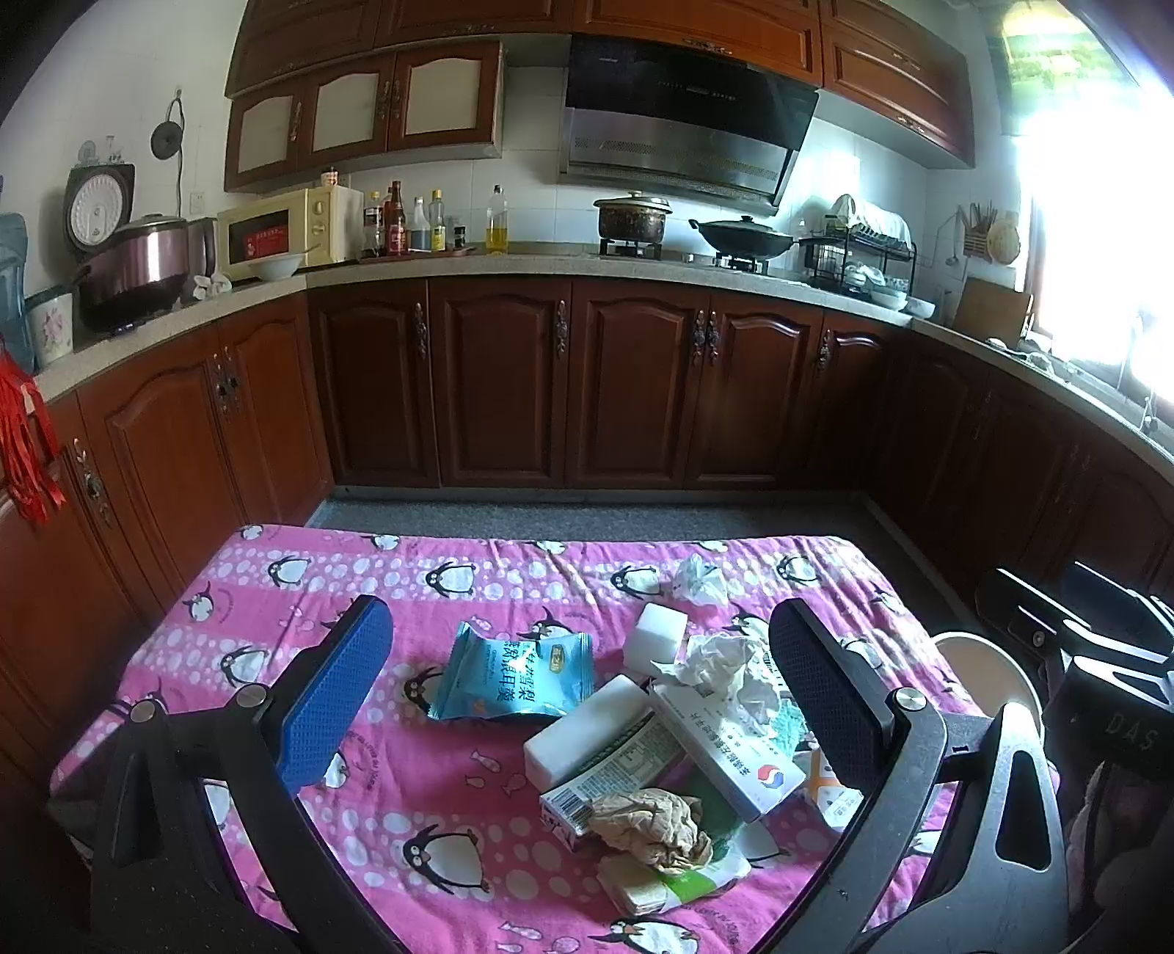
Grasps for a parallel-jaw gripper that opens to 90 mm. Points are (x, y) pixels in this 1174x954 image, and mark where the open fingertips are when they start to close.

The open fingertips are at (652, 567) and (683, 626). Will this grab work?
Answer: No

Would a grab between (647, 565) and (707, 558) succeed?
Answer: No

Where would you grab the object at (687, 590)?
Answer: [[655, 597], [727, 580]]

